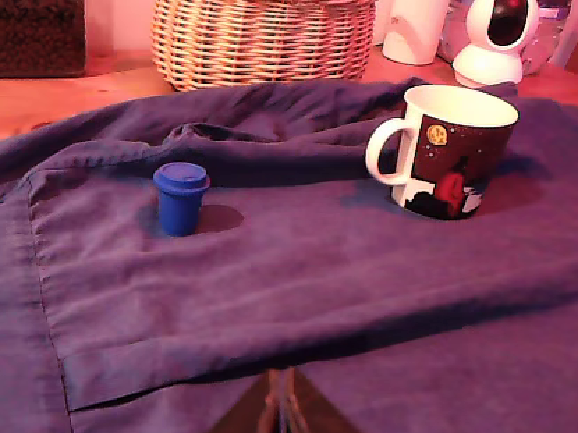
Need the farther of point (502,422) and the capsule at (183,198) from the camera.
I think the capsule at (183,198).
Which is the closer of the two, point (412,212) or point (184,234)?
point (184,234)
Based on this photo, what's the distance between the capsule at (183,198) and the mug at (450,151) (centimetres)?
Just about 16.8cm.
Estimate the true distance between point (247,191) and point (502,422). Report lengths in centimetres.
Approximately 21.2cm.
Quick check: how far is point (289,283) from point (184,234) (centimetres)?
Roughly 7.2cm in a straight line.
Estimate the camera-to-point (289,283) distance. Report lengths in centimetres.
It's about 33.4cm away.
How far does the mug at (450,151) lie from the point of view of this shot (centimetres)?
About 39.6cm from the camera.
